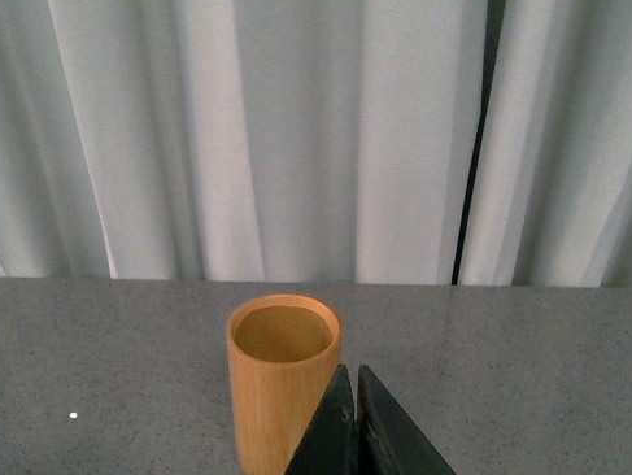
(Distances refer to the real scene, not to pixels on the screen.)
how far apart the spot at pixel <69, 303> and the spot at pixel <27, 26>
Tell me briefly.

Around 31.1 centimeters, point to point.

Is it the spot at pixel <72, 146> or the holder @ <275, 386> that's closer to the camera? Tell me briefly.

The holder @ <275, 386>, it seems.

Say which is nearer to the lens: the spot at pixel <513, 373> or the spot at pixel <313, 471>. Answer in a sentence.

The spot at pixel <313, 471> is nearer the lens.

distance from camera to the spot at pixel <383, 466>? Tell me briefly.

About 7.2 centimeters from the camera.

